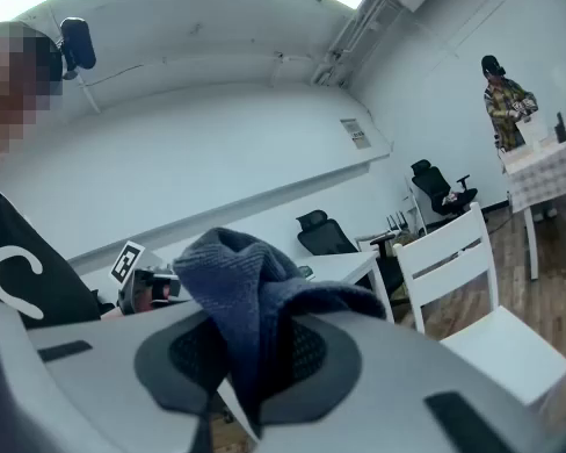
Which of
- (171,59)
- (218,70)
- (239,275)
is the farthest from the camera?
(218,70)

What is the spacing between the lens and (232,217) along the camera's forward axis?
5.376 ft

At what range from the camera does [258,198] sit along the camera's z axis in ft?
5.800

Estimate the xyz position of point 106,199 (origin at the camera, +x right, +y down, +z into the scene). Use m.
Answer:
(-1.532, -0.210, 1.071)

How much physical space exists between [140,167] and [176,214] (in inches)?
23.11

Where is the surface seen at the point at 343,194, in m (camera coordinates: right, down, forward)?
(0.791, -0.401, 2.221)

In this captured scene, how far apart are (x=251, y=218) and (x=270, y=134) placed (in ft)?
3.258

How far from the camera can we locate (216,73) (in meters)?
1.538

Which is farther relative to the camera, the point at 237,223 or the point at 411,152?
the point at 411,152

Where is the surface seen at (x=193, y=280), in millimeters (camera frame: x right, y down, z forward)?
(-43, 27, 77)

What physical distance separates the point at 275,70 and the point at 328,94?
105.7cm

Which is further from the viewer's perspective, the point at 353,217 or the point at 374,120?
the point at 374,120

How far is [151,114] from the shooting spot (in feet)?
4.322

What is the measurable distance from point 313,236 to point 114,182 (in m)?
1.899

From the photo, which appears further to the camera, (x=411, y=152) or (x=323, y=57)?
(x=411, y=152)

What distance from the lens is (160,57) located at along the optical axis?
101.5 centimetres

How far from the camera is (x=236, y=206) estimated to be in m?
1.670

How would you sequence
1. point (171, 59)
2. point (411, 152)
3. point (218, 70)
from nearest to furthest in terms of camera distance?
point (171, 59) < point (218, 70) < point (411, 152)

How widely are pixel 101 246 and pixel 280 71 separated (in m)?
2.909

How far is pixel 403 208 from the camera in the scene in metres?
2.605

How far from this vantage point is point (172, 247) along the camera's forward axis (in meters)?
1.373

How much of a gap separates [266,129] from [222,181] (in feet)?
2.774

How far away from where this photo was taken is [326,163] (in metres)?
2.031
